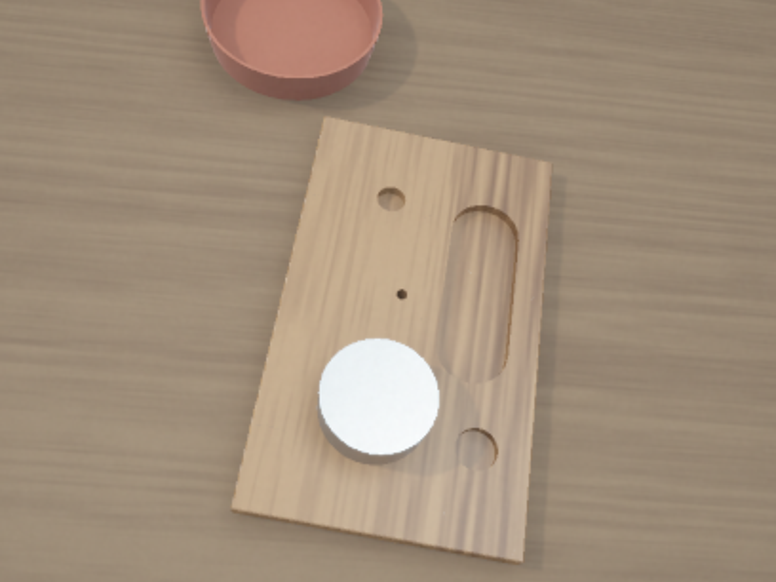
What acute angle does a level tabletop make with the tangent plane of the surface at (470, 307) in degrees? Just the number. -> 0
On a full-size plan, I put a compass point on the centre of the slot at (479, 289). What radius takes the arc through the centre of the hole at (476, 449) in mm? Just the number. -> 69
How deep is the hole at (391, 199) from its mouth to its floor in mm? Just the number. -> 5
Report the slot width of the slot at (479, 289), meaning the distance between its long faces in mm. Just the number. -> 30
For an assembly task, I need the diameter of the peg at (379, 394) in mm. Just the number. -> 44
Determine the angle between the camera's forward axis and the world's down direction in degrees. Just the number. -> 27
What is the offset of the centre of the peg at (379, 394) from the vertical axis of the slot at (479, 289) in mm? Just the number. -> 70
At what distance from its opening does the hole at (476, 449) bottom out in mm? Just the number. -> 5
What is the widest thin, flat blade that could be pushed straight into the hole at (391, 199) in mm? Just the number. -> 13
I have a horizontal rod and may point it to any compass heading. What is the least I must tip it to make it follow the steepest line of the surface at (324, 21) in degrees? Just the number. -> 0
